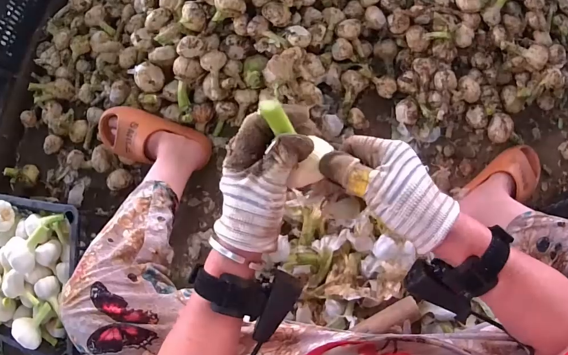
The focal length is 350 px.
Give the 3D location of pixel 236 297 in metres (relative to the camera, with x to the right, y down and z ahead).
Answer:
(-0.042, 0.104, 0.294)

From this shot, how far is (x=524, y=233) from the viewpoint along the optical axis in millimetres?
460

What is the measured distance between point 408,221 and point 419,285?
0.272 ft

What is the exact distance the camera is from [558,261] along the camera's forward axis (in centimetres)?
38.5

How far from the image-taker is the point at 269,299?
31.5 cm

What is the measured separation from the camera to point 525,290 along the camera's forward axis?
229 mm

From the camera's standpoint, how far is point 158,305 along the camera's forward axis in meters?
0.381

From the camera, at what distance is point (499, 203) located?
0.521 metres

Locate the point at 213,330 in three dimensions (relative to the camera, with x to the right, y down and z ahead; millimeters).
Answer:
(-62, 133, 282)

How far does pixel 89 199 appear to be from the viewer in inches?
30.75

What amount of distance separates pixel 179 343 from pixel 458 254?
25.4cm

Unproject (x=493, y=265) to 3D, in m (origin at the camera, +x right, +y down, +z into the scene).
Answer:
(0.170, 0.066, 0.241)

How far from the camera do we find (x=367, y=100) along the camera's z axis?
2.375 ft

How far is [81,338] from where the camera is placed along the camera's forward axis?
1.103 feet
